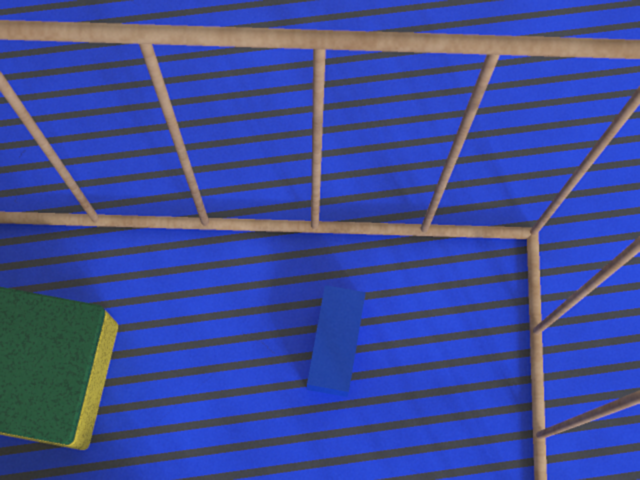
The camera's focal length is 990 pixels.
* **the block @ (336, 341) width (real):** 1.8cm
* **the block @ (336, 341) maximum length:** 4.5cm
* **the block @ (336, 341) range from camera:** 42.7cm
